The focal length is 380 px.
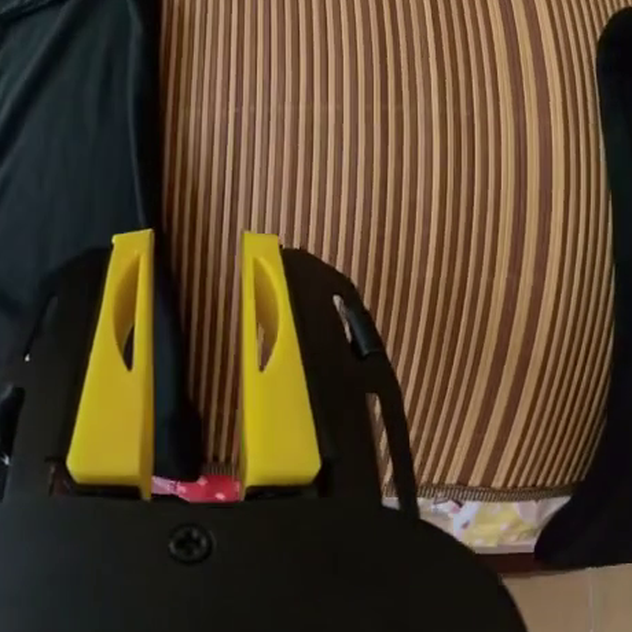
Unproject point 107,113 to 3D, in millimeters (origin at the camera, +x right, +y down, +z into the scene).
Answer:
(-130, -131, 198)

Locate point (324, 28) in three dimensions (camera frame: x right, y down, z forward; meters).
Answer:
(0.016, -0.164, 0.188)

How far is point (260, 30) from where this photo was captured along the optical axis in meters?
0.19

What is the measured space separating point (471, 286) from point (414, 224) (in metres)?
0.05

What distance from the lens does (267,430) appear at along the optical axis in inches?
2.81

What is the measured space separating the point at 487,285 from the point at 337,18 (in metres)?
0.18

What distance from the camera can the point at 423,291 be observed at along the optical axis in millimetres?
226

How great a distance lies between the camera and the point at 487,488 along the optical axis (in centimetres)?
25.8

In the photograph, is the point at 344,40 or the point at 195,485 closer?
the point at 344,40

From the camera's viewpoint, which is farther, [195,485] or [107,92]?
[195,485]

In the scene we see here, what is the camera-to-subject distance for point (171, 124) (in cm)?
20.6

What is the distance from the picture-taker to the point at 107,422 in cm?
6.3

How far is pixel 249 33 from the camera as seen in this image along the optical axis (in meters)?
0.19

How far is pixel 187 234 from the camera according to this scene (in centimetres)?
22.3

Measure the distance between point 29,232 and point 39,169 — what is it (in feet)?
0.16

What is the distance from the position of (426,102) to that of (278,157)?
0.304 feet

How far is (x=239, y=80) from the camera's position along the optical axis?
19.7 cm

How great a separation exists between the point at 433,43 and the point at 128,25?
0.20 meters

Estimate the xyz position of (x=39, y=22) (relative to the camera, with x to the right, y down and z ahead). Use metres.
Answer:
(-0.196, -0.221, 0.178)

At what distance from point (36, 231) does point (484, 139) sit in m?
0.30
